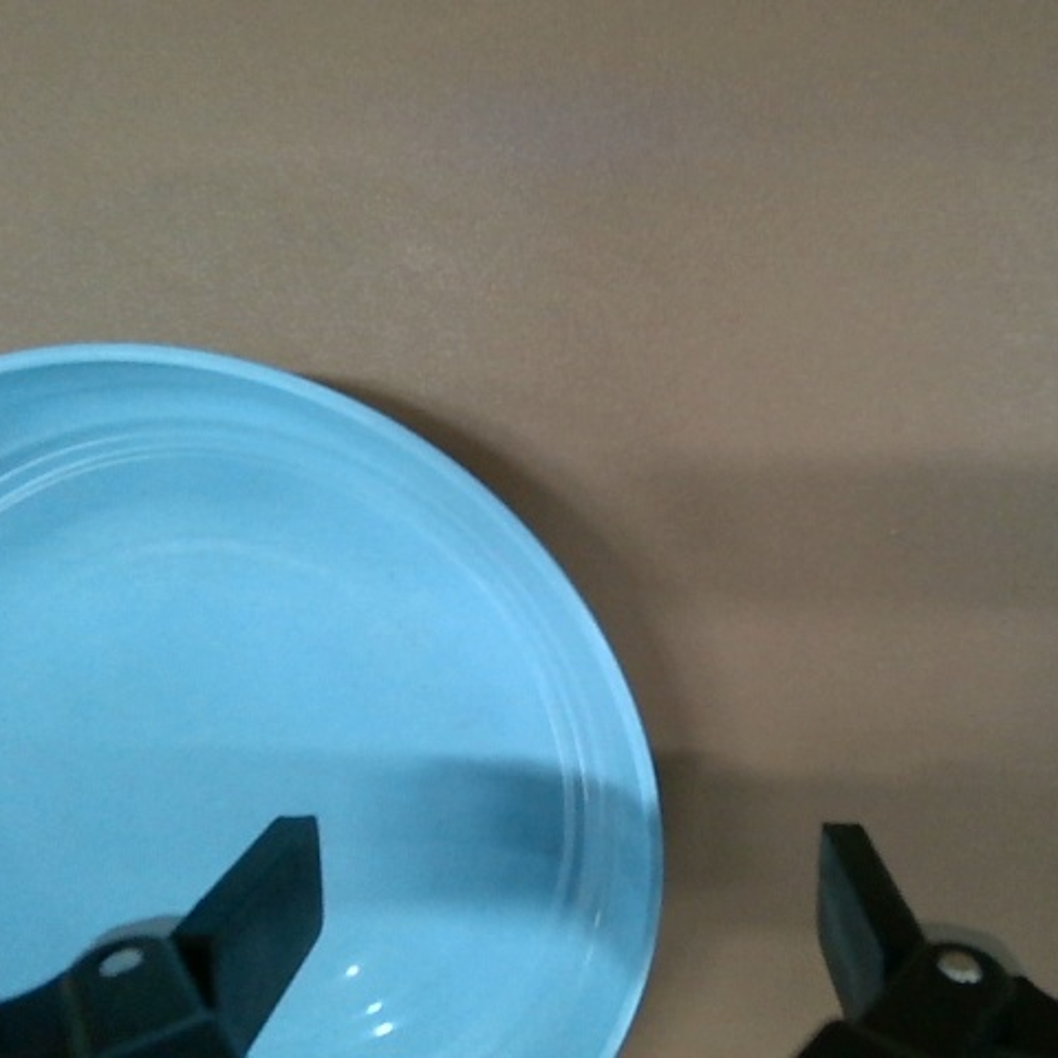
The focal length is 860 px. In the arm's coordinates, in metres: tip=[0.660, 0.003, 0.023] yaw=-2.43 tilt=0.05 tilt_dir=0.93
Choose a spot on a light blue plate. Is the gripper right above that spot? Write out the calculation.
Light blue plate: pixel (223, 605)
Where the gripper would land: (585, 806)
Gap right in the image ≈ -0.077 m
Gap up in the image ≈ 0.043 m
Image right, in the arm's axes = (cos(yaw), sin(yaw)) = (cos(-2.43), sin(-2.43)) = (-0.757, -0.653)
Image up, in the arm's axes = (-sin(yaw), cos(yaw)) = (0.653, -0.757)
Move = gap right × image right + gap up × image up = -0.077 × (-0.757, -0.653) + 0.043 × (0.653, -0.757) = (0.086, 0.018) m
Goal = tip + move = (0.660, 0.003) + (0.086, 0.018) = (0.746, 0.021) m
Length of the move = √(0.086² + 0.018²) = 0.088 m
Lined up (within 0.02 m)? 0.088 ≥ 0.02, so no
